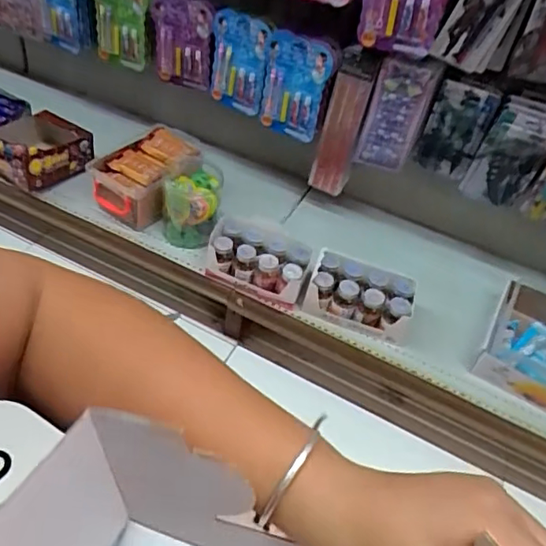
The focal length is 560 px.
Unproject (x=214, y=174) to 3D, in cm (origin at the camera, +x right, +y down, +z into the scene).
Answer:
(-12.2, -20.5, 115.6)

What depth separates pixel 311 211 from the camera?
1.380m

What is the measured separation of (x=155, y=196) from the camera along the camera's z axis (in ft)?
3.850

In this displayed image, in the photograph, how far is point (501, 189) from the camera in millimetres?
1081

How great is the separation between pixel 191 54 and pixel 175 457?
115.5 centimetres

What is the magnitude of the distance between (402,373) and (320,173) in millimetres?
464

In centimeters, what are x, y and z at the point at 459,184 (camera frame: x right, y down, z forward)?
(36.6, -17.5, 113.7)

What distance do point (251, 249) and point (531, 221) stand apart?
54.8 cm

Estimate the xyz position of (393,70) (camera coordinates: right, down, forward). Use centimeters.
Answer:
(21.4, -36.2, 101.3)

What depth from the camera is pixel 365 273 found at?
44.15 inches

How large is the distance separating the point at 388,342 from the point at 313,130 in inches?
17.64

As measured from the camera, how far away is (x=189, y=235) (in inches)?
47.83

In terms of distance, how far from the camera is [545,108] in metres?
1.055

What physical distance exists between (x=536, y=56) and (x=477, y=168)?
210mm

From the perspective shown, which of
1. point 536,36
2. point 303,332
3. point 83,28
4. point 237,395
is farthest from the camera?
point 83,28

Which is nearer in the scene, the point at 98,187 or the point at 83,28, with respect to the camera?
the point at 98,187

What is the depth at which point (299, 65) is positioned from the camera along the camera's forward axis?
3.582 ft

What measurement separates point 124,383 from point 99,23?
48.49 inches

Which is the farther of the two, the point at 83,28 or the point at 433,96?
the point at 83,28

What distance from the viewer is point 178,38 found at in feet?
4.290

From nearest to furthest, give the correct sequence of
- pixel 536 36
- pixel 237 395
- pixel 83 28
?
pixel 237 395 → pixel 536 36 → pixel 83 28

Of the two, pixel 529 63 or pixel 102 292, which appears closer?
pixel 102 292

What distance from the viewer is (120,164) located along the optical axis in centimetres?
122.3
